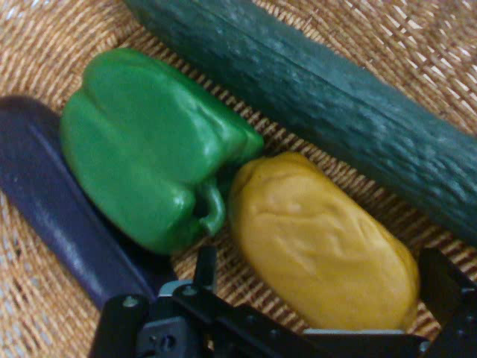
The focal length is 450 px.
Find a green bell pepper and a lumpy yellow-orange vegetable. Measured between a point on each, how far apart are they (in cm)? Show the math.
Green bell pepper: at (149, 145), depth ≈ 18.2 cm
Lumpy yellow-orange vegetable: at (321, 239), depth ≈ 16.5 cm
Difference across the image ≈ 7.5 cm
Depth difference = 18.2 - 16.5 = 1.7 cm
Total distance = √(difference across the image² + depth difference²) = √(7.5² + 1.7²) = 7.7 cm
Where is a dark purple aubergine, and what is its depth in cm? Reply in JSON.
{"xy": [53, 202], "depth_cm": 20.3}
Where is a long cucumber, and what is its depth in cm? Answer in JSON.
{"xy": [335, 97], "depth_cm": 17.5}
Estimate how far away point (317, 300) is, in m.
0.168
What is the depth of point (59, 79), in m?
0.242
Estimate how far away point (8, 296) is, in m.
0.216
